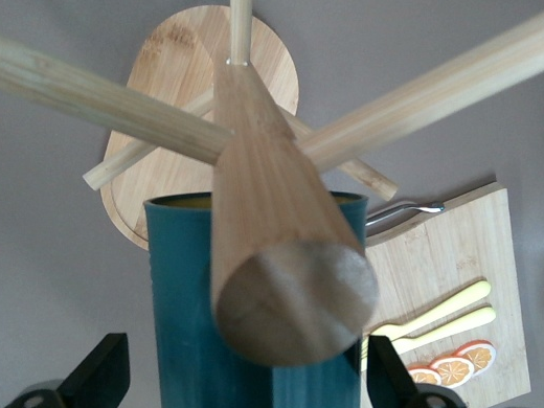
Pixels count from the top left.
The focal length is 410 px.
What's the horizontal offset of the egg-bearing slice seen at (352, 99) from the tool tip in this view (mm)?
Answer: not in this picture
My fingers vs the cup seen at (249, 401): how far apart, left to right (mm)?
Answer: right 4 mm
